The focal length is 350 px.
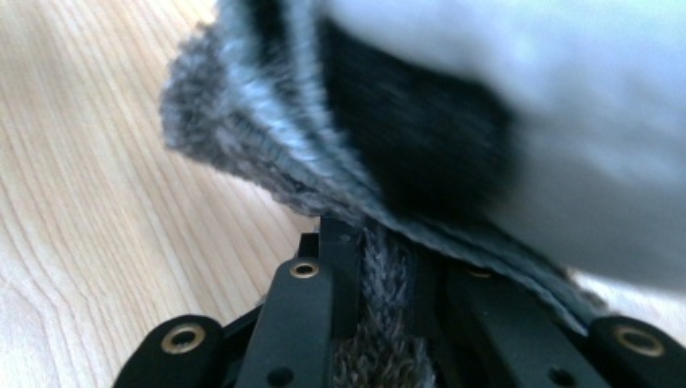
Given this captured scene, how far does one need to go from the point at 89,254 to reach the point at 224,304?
0.053m

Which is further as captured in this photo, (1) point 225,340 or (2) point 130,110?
(2) point 130,110

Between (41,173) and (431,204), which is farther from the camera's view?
(41,173)

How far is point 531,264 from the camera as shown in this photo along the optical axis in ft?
0.224

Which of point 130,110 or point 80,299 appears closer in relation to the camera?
point 80,299

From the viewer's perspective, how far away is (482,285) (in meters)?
0.067

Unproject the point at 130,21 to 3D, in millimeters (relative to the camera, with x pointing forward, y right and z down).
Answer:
(190, -115, -94)

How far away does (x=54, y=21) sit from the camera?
0.594 feet

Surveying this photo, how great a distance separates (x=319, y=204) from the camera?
8.4 cm

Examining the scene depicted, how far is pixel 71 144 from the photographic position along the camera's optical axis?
149 millimetres

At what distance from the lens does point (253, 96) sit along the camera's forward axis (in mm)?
66

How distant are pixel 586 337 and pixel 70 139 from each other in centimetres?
18.8

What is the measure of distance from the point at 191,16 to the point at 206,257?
0.146 m

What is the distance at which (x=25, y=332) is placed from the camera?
114 mm

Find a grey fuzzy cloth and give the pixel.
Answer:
[267, 162]

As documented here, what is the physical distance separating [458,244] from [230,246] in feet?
0.314

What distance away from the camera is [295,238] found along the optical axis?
14.5 cm

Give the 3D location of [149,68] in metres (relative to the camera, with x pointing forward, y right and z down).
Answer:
(0.176, -0.097, -0.063)
